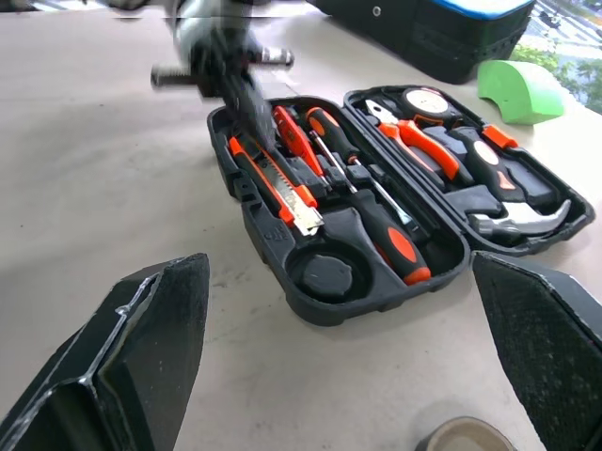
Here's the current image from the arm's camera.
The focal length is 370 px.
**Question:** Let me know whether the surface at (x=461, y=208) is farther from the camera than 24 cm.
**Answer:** Yes.

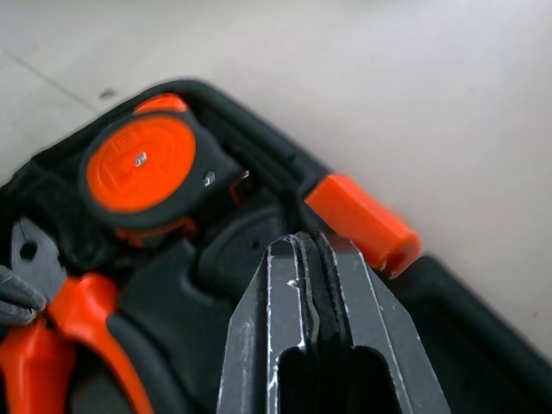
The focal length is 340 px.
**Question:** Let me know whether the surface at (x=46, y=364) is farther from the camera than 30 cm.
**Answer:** No.

